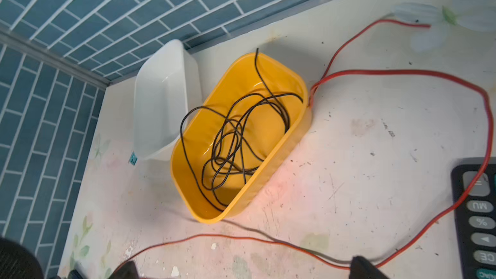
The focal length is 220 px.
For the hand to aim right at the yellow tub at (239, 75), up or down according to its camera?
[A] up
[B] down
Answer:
[A]
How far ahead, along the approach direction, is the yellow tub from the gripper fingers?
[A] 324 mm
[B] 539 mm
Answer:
[A]
